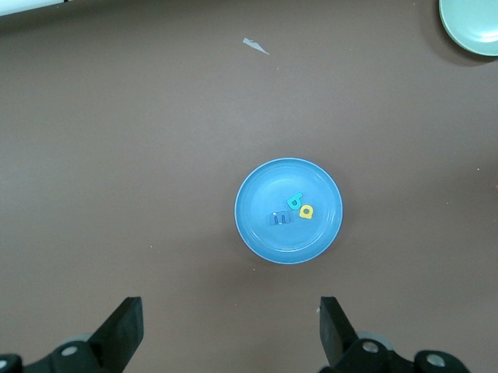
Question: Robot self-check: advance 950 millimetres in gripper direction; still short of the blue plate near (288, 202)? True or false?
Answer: False

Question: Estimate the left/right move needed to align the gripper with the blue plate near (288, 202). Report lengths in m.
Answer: right 0.078

